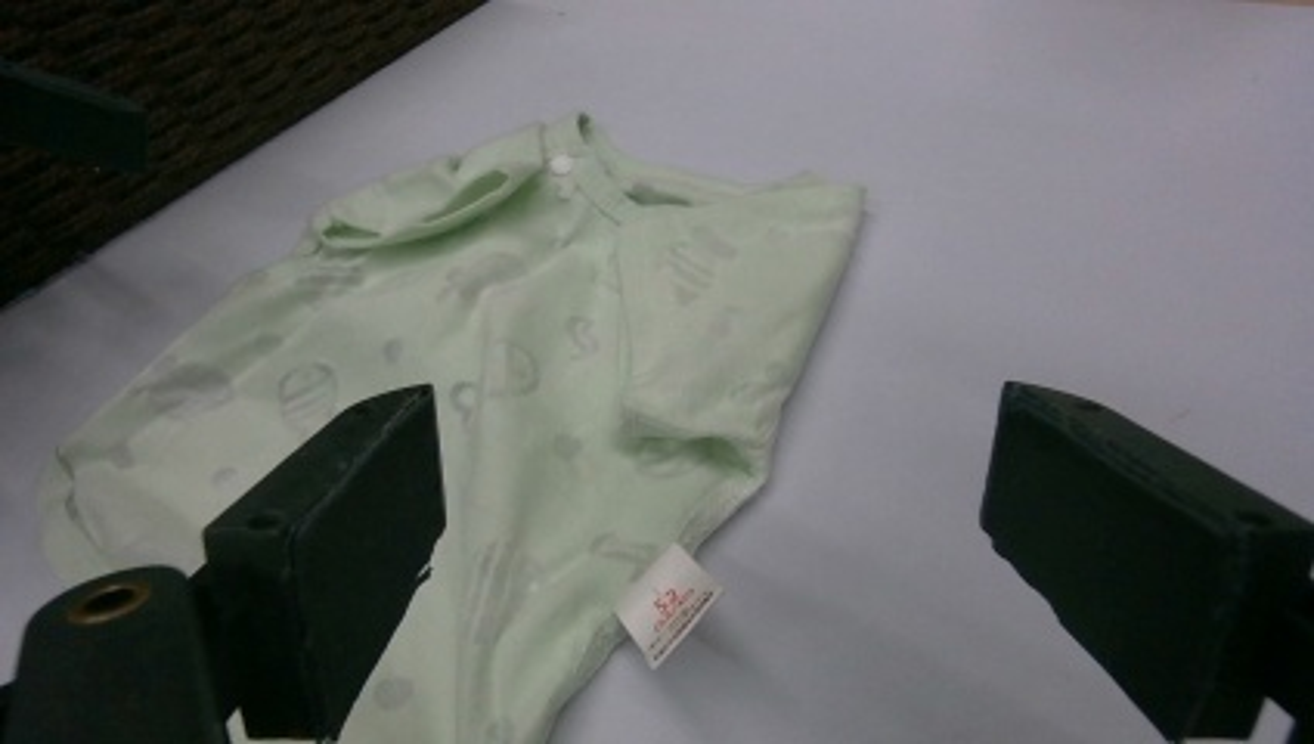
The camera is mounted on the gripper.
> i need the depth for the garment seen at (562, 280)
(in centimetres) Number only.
23.5
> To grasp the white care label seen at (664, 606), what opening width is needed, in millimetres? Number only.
21
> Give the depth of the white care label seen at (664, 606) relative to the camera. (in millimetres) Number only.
148
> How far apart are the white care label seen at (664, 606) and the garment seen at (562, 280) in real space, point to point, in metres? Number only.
0.125
